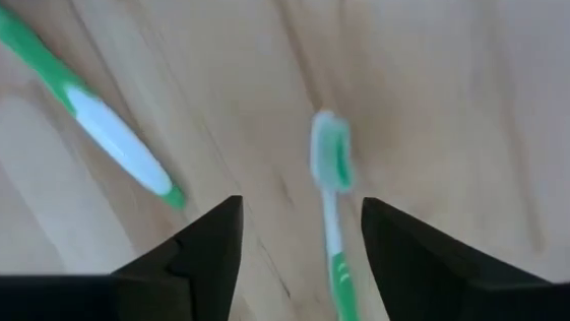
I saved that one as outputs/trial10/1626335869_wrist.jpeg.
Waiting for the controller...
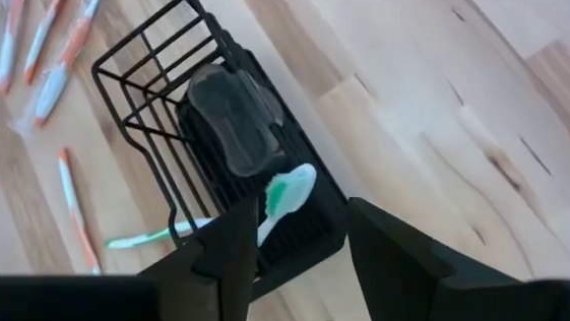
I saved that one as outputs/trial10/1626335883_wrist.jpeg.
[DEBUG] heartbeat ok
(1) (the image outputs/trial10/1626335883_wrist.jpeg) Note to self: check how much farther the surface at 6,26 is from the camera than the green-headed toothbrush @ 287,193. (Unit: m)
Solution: 0.19 m.
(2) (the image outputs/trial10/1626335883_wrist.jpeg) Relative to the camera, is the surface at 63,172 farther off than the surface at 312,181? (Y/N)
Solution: Y.
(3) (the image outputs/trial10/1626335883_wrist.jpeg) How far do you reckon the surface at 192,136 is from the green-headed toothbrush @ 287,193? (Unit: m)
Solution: 0.15 m.
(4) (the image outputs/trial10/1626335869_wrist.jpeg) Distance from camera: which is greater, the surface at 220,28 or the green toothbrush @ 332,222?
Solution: The green toothbrush @ 332,222.
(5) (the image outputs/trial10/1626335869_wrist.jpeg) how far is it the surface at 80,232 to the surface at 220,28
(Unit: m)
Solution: 0.13 m.
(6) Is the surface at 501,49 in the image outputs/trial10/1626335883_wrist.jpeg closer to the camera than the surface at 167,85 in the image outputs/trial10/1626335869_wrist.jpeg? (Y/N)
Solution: N.
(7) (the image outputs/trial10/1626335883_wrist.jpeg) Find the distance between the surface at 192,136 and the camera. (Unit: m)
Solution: 0.27 m.
